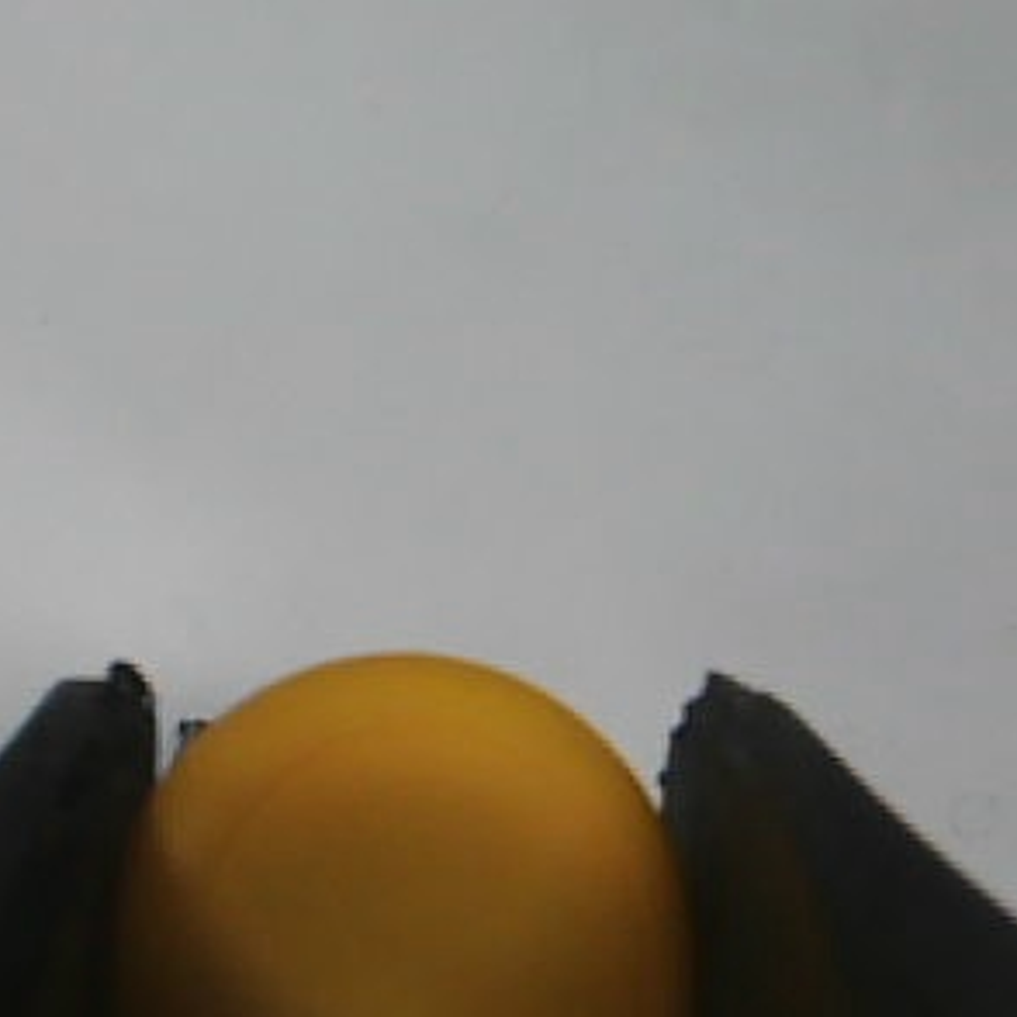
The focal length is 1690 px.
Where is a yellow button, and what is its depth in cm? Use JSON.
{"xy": [402, 956], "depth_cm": 10.3}
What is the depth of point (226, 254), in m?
0.210
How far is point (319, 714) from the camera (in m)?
0.111
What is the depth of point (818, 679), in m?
0.205
